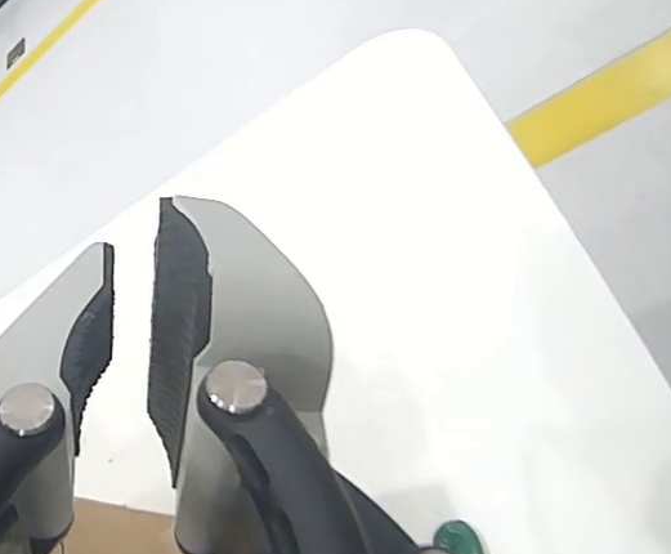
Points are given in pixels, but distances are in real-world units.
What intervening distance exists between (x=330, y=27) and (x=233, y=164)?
3.333ft

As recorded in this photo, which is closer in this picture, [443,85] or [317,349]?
[317,349]

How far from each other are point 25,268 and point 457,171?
1.566 meters

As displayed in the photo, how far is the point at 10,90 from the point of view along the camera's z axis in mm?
2101

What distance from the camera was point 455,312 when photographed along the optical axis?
353 mm

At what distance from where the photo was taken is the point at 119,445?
0.429 m

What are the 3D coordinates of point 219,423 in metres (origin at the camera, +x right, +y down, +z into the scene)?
(-0.016, 0.020, 0.084)

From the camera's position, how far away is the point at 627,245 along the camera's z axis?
3.153 ft

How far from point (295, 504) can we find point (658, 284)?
37.09 inches

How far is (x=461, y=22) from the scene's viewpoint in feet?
4.018

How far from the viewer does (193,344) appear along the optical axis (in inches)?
4.06

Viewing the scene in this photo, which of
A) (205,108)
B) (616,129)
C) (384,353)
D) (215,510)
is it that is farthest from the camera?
(205,108)

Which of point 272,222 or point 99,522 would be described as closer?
point 99,522

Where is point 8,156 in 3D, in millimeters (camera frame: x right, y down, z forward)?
(-1122, -413, 1927)

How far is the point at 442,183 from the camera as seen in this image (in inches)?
15.11

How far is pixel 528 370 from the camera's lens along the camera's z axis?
1.072ft

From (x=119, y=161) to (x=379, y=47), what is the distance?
1.303 metres

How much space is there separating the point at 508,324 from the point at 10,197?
1.864 metres

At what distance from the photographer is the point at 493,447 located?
0.321 metres

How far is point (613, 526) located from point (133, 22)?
6.241ft

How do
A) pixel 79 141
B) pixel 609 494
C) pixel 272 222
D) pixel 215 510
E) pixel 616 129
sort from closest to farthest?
pixel 215 510, pixel 609 494, pixel 272 222, pixel 616 129, pixel 79 141

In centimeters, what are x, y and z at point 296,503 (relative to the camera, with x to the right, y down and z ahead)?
(-0.5, 2.7, 7.6)

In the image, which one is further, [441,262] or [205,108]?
[205,108]
